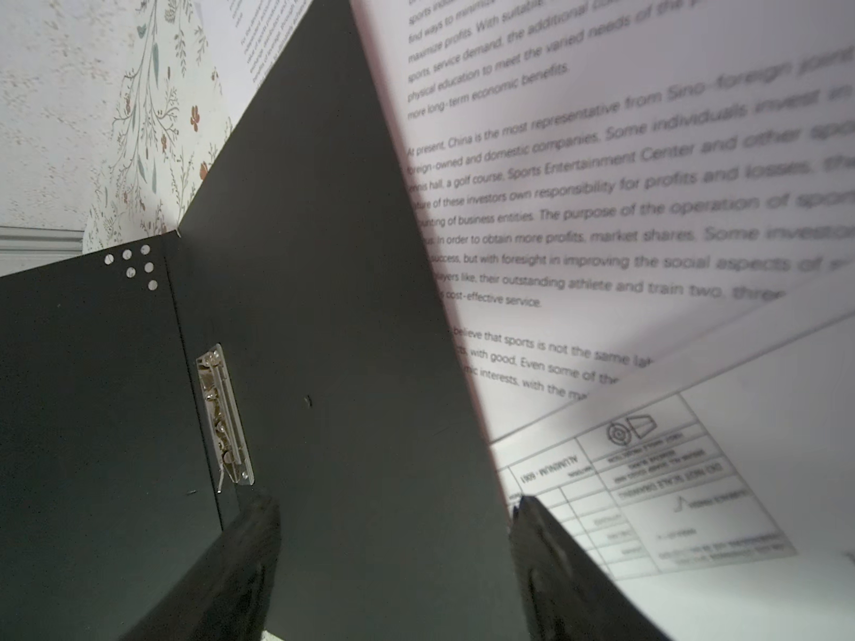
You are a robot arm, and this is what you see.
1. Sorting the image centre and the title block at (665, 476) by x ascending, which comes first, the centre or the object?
the centre
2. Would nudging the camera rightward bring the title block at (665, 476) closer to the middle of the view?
yes
